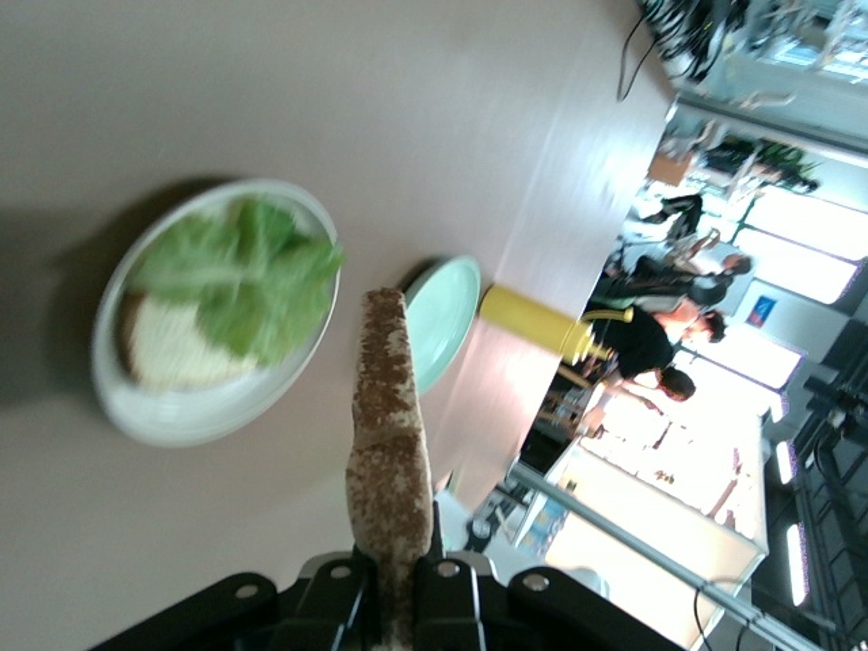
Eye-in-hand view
The plate at (444,294) sits, compared with the lettuce, to the right in the photo.
Distance to the camera of the plate at (444,294), compared with the lettuce: farther.
